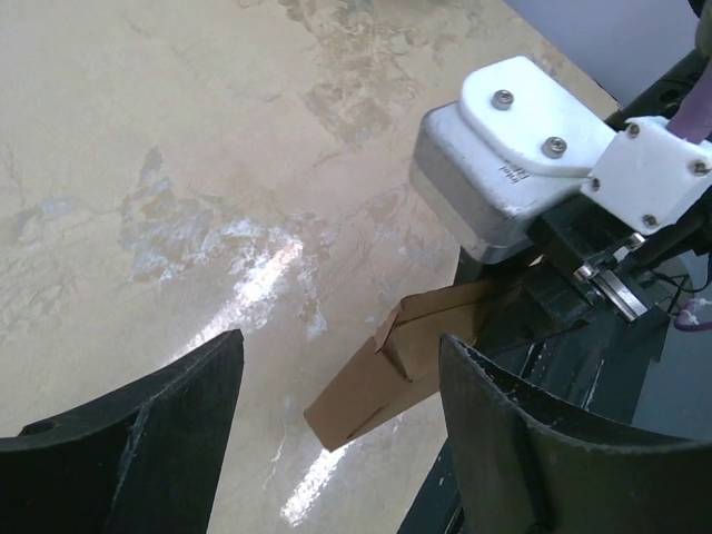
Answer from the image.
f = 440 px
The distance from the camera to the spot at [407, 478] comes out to 330mm.
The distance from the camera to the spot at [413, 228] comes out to 416mm.
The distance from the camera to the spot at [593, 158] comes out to 107mm.
